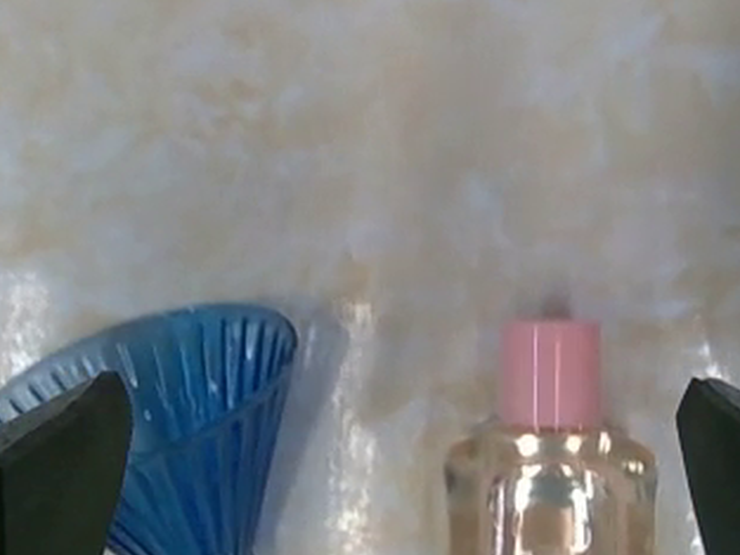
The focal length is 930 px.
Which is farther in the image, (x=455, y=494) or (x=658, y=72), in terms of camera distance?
(x=658, y=72)

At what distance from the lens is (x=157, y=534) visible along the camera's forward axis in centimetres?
26.0

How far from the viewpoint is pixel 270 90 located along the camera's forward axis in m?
0.316

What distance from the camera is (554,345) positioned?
0.862 feet

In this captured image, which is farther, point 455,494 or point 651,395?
point 651,395

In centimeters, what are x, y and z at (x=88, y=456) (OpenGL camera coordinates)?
(-3.9, -2.5, -13.2)

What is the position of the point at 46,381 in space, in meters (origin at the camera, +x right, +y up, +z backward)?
(-0.105, -0.034, -0.307)

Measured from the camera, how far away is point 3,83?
12.99 inches

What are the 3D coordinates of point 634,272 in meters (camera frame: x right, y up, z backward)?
(0.087, 0.002, -0.298)

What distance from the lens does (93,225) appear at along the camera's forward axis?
0.325 metres

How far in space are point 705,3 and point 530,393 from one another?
0.142 metres

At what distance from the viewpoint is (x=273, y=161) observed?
0.316m

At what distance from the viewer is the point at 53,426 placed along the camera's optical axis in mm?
120

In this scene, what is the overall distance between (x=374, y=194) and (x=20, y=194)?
4.89 inches

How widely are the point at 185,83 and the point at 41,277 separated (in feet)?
0.274

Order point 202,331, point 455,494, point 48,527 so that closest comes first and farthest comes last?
1. point 48,527
2. point 455,494
3. point 202,331

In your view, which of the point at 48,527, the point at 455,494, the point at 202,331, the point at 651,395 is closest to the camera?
the point at 48,527

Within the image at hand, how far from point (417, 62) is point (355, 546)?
0.535ft

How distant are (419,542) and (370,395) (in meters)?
0.051

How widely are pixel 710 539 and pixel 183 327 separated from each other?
8.53 inches

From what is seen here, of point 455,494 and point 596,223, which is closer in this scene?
point 455,494

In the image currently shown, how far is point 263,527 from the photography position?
315 millimetres

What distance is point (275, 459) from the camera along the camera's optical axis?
31.5cm
